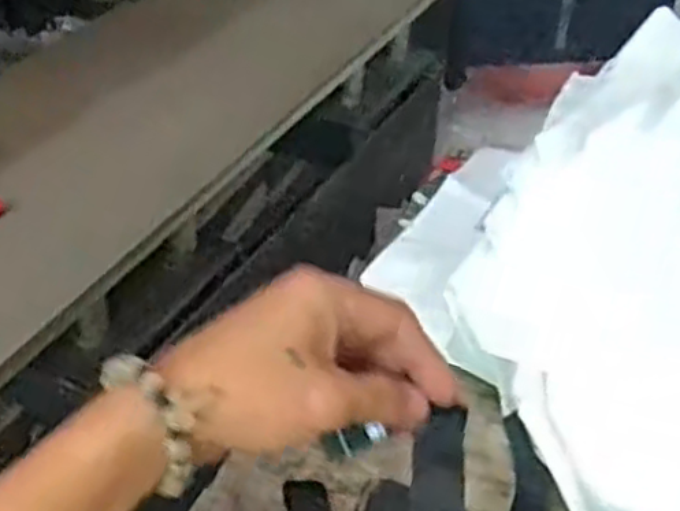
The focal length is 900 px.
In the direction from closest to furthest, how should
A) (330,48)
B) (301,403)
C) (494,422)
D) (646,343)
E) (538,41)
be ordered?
(301,403)
(646,343)
(494,422)
(330,48)
(538,41)

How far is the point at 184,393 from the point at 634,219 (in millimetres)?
419

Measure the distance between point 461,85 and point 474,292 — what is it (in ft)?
3.438

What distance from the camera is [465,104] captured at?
1694 mm

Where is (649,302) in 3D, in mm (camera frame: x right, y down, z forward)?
(203, 31, 623)

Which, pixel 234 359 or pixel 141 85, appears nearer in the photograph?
pixel 234 359

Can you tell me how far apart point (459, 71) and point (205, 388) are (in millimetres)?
1427

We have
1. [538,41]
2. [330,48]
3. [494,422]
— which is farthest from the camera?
[538,41]

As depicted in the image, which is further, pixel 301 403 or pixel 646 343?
pixel 646 343

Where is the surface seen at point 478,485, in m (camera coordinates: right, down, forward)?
(0.094, 0.159, 0.631)

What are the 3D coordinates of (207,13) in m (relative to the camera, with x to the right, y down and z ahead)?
(-0.133, -0.241, 0.890)

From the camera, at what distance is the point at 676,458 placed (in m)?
0.587

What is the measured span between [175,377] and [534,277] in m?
0.388

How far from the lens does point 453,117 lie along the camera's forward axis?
5.547 feet

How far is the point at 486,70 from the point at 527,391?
3.697 ft

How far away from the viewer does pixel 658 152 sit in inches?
26.72

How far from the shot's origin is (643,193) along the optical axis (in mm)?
661

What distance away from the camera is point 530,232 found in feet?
2.268

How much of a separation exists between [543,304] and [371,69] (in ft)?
1.150

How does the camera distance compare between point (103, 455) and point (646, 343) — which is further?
point (646, 343)

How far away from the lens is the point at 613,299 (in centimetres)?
63.6

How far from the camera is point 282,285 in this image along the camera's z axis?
1.247ft

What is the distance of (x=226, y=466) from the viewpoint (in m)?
0.621
